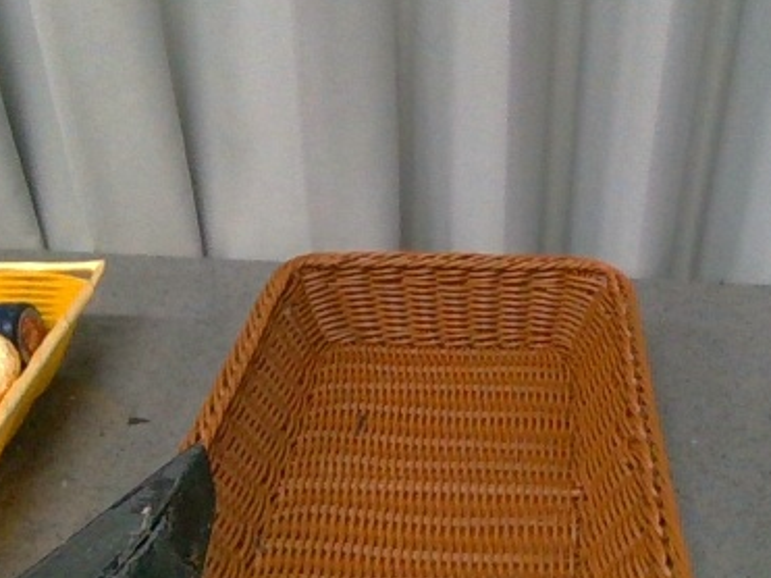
On which side, left or right, of the fingers is the brown basket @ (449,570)? Answer: left
how much further forward from the fingertips to the brown basket
Report lengths in m. Answer: 0.211 metres
From the wrist camera's point of view, how high or low is the brown basket relative to the gripper's aim (m)? Answer: down: 0.265 metres
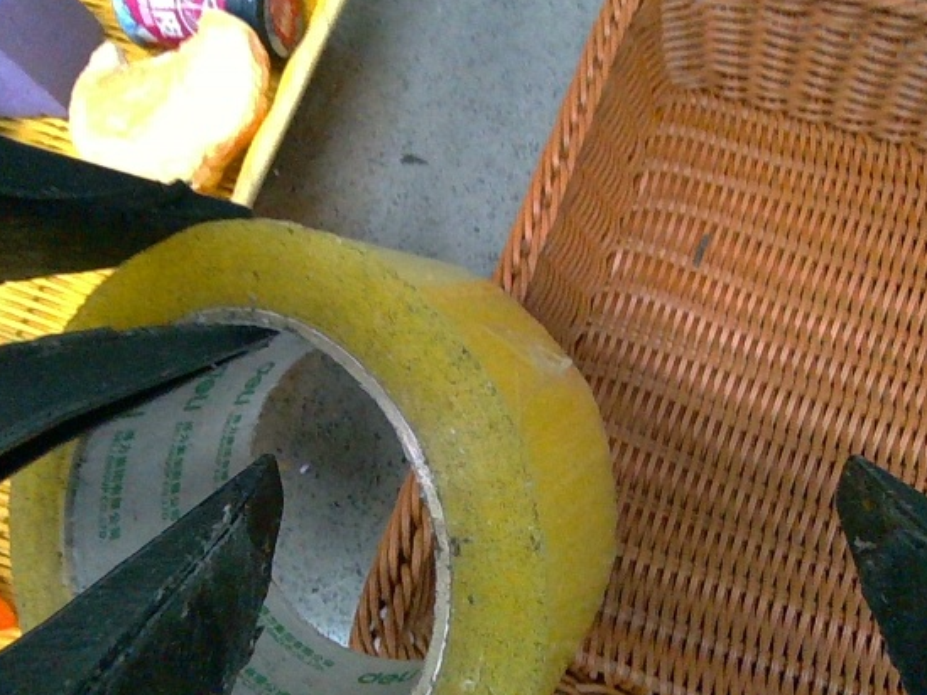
On which side, left or right, of the fingers is the basket @ (770,238)? Answer: right
how much further forward from the fingertips to the tape
Report lengths in m. Answer: 0.011 metres
From the wrist camera's point of view, how high or low is the tape relative to the gripper's aim (m)? Answer: up: 0.014 metres
